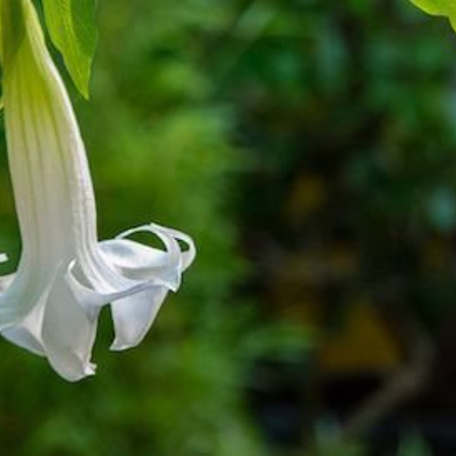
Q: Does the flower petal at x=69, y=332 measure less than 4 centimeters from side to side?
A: Yes.
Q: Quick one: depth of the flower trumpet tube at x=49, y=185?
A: 114.3 centimeters.
